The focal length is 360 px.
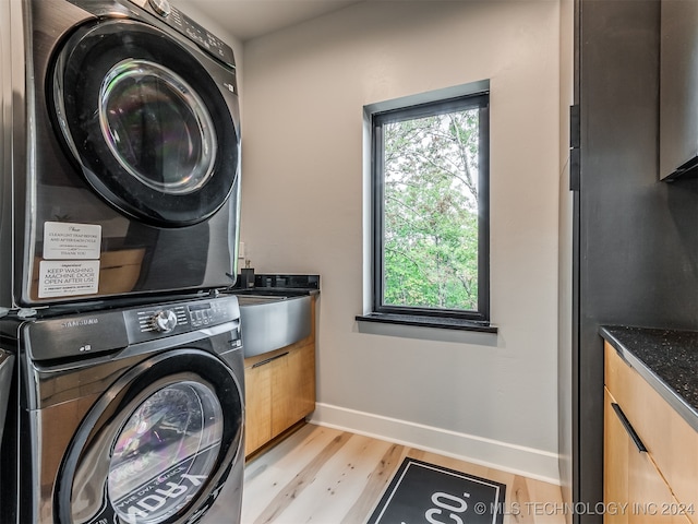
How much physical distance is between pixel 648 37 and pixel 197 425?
1919 mm

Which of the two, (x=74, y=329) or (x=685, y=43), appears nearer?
(x=74, y=329)

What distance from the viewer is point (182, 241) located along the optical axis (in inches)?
43.3

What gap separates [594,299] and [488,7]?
5.30ft

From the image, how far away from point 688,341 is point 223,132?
1549 mm

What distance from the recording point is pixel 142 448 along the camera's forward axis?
1031 millimetres

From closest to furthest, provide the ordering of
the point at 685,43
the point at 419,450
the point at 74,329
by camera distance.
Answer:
the point at 74,329
the point at 685,43
the point at 419,450

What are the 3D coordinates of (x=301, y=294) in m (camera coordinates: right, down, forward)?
(-0.30, 0.20, 2.28)

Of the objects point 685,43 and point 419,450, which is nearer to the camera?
point 685,43

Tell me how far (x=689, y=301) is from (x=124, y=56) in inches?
70.5

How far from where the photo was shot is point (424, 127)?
2205 mm

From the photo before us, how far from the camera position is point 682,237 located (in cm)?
113

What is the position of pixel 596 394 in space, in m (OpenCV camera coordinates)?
(0.82, 0.44, 1.19)

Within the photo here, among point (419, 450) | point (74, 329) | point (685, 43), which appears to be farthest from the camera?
point (419, 450)

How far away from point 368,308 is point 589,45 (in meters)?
1.63

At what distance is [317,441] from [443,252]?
1342mm

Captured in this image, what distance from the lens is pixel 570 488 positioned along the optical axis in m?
1.32

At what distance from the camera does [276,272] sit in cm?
249

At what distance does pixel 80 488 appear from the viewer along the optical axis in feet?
2.73

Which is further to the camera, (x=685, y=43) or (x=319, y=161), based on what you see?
(x=319, y=161)

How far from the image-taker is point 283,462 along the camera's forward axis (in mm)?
1905

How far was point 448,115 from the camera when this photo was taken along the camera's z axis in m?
2.13

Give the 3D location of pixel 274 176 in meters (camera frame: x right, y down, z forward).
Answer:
(-0.52, -0.59, 2.49)
